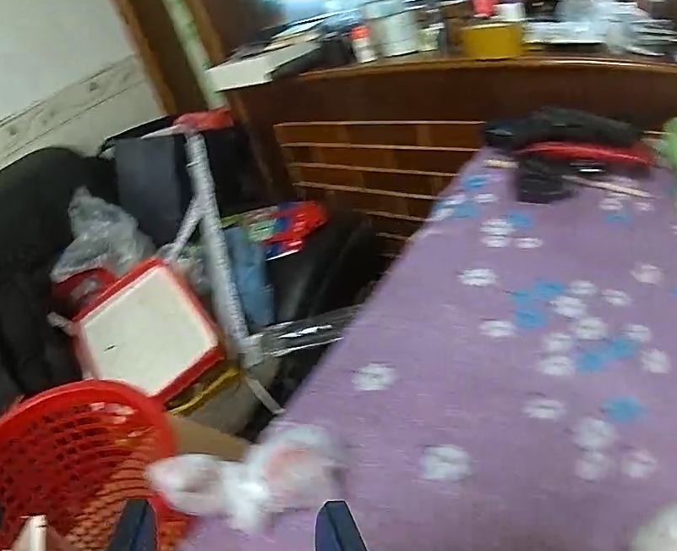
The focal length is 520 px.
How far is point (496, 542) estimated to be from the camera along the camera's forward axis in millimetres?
227

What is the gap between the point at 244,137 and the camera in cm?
123.9

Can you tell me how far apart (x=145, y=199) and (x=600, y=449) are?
1057mm

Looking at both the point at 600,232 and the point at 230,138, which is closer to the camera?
the point at 600,232

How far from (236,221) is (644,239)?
0.92 m

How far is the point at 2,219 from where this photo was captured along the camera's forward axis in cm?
100.7

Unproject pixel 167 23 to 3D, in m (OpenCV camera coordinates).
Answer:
(-0.431, -0.730, 1.286)

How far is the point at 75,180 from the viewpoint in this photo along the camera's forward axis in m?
1.11

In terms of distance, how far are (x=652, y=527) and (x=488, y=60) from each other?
74.0 centimetres

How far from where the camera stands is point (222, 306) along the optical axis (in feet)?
2.95

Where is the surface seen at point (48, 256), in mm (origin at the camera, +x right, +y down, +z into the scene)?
(-635, -65, 1028)

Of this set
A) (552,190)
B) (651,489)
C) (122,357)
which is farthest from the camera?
(122,357)

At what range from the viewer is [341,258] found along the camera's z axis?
1057mm

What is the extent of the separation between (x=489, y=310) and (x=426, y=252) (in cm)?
10.1

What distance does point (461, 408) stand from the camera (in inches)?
12.09

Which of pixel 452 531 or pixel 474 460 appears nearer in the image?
pixel 452 531

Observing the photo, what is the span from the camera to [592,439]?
264 mm

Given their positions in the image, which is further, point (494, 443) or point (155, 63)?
point (155, 63)

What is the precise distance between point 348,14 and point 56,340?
0.85 metres

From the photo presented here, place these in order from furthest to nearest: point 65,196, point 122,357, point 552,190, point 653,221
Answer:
1. point 65,196
2. point 122,357
3. point 552,190
4. point 653,221

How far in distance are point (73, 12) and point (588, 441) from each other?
1649 mm

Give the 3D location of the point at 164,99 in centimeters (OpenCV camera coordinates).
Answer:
(-46.0, -51.2, 134.8)

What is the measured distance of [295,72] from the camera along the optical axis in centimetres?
101.6
